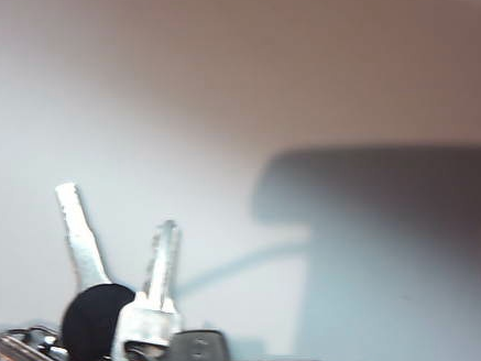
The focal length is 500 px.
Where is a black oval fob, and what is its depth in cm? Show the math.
Location: (88, 323)
Endpoints: (66, 311), (114, 332)
Span in pixels = sqrt((114 - 66)**2 + (332 - 311)**2) = 52 px
Real span ~ 1.7 cm
Distance from the camera = focal length * real span / span in pixels = 500 * 1.7 / 52 = 16.3 cm
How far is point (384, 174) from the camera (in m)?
0.172
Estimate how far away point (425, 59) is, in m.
0.181
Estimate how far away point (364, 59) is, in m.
0.184
